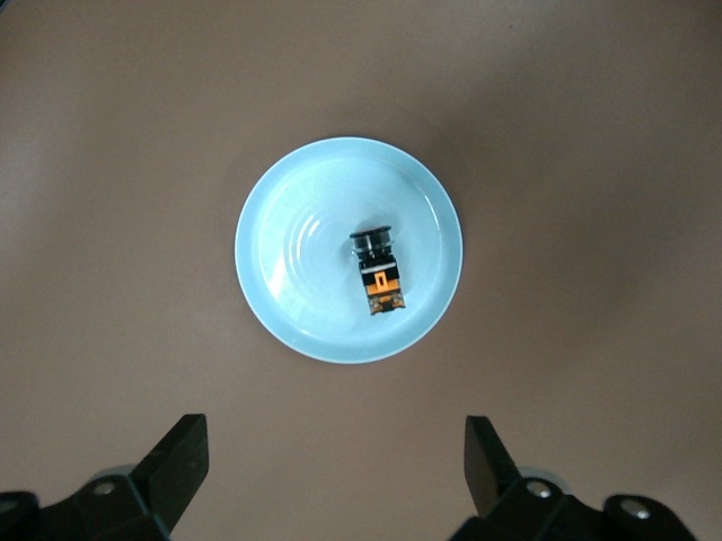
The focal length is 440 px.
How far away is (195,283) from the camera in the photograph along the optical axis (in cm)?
37.7

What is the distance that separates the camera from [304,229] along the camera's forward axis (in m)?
0.363

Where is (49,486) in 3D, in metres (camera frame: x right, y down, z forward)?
(-0.298, 0.200, 0.410)

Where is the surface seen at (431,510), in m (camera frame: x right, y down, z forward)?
(0.065, 0.227, 0.420)

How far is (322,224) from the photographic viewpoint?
36.2 centimetres

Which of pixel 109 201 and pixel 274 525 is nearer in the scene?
pixel 109 201

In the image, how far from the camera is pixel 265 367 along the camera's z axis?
0.392 meters

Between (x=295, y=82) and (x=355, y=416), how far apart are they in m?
0.293

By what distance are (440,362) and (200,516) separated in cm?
27.6

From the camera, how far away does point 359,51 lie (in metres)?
0.345

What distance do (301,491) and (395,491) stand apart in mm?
89

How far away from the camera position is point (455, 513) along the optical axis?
421 millimetres

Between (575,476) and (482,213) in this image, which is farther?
(575,476)

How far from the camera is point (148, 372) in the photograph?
391 mm

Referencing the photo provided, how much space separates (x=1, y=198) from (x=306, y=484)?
1.197ft

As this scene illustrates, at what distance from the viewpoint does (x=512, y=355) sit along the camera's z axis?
393 mm

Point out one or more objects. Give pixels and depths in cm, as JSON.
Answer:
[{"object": "switch", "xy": [377, 271], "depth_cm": 34.0}, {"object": "plate", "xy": [282, 282], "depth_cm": 36.9}]
